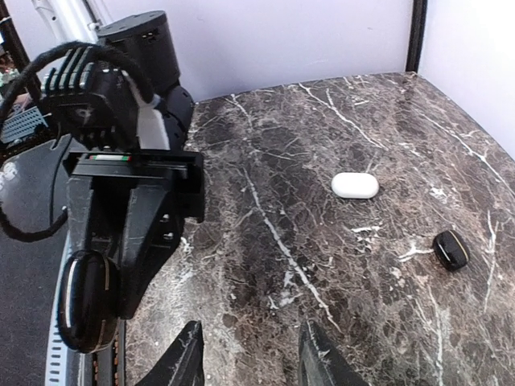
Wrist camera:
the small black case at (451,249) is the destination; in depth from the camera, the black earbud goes farther
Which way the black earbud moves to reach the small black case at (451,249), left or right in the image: right.
